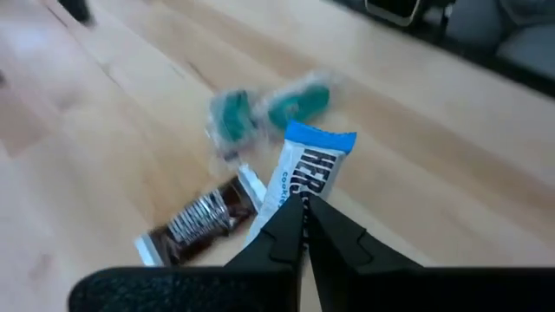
[INFO] depth at the blue-and-white candy seen at <305, 177>: 11.5 centimetres
[INFO] estimated depth of pixel <459, 109>: 18.2 centimetres
[INFO] pixel <117, 123> depth: 20.3 centimetres
[INFO] depth reading for pixel <508, 178>: 15.6 centimetres
[INFO] pixel <537, 95> z distance from camera: 18.2 centimetres
[INFO] pixel <117, 123> to the blue-and-white candy seen at <305, 177> straight line: 15.9 centimetres
[INFO] nearer to lens (pixel <304, 21> / pixel <353, 92>): pixel <353, 92>
[INFO] camera-to-pixel <111, 81> distance: 22.6 centimetres
